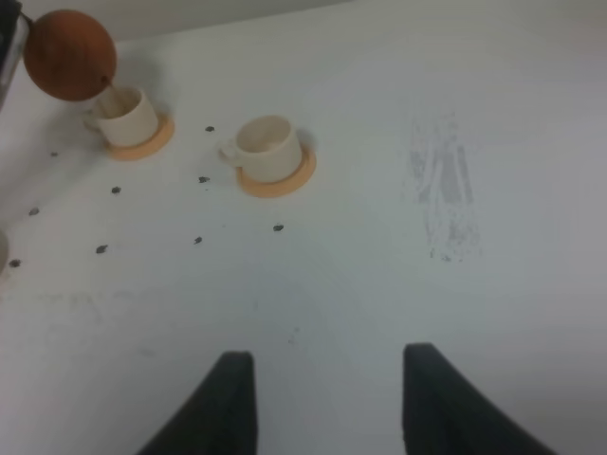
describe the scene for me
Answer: A pale tabletop holds two cream cups on orange-tan coasters, with a rounded brown object at the upper left. Small dark bits are scattered on the left side, and there are grey scuff marks on the right. Two dark gripper fingers poke in from the bottom.
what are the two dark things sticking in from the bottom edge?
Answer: Those are most likely the gripper's own fingers.
How much extra depth does point (421, 29) have over the spot at pixel (69, 54) (inches)?
Answer: It's 5.2in deeper.
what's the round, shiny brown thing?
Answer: It looks like a rounded brown vessel or cover, but I can't tell exactly what it is.
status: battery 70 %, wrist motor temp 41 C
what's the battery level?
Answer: The battery is at 70 %.
